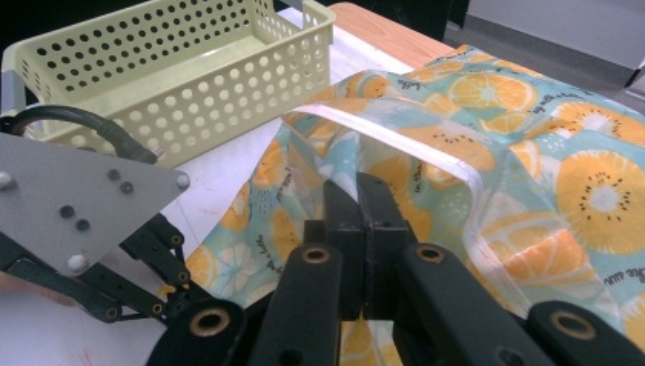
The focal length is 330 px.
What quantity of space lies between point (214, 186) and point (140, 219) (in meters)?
0.161

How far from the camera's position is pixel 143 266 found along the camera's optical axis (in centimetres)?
25.7

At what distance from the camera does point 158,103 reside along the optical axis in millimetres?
270

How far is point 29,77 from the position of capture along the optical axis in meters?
0.342

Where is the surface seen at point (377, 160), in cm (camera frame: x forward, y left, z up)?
(12.5, -2.0, 0.8)

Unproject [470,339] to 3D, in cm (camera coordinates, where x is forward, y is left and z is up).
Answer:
(5.0, -2.2, -2.3)

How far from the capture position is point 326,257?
7.1cm

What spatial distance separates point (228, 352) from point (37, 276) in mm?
157

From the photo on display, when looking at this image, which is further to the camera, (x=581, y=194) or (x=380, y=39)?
(x=380, y=39)

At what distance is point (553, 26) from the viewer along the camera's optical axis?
51.57 inches

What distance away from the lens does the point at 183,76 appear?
0.434m

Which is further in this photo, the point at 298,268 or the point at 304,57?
the point at 304,57

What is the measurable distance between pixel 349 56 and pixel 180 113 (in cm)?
23.6

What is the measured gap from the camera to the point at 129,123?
0.874 ft

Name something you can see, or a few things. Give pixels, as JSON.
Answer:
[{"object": "white strap", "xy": [396, 145]}]

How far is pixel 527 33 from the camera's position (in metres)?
1.400

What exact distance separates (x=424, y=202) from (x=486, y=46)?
165.4 cm

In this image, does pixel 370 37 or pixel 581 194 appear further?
pixel 370 37
